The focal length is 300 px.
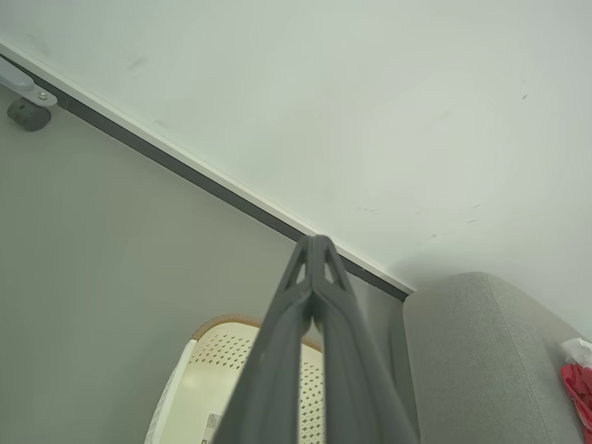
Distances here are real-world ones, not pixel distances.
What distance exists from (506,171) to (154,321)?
772 millimetres

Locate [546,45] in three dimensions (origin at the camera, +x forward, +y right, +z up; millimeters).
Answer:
(478, 426, 302)

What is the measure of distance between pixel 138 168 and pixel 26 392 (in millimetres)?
473

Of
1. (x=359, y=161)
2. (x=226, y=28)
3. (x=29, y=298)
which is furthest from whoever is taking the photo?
(x=359, y=161)

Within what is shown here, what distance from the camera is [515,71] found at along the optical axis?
1.673 feet

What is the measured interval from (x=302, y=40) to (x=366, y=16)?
0.114 metres

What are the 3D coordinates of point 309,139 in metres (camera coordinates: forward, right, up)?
(0.650, 0.031, 0.176)

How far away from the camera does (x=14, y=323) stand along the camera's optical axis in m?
0.415

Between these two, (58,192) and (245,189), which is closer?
(58,192)

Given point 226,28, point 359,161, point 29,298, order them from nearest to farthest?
point 29,298, point 226,28, point 359,161

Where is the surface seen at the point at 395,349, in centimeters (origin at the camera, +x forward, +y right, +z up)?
(72.3, 25.2, -32.1)

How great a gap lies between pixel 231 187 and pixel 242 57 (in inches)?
11.45

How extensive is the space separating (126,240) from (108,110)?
0.296m

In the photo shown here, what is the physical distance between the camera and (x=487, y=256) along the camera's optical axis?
0.782 metres

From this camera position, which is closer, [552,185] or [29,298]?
[29,298]

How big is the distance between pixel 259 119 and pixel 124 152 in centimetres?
33.0

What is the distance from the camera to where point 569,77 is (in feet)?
1.639

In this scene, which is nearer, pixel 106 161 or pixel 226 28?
pixel 226 28

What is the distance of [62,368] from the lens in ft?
1.362

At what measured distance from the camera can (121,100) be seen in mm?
653

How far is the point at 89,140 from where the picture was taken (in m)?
0.669

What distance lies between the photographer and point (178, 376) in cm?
34.8

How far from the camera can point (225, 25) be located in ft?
1.766
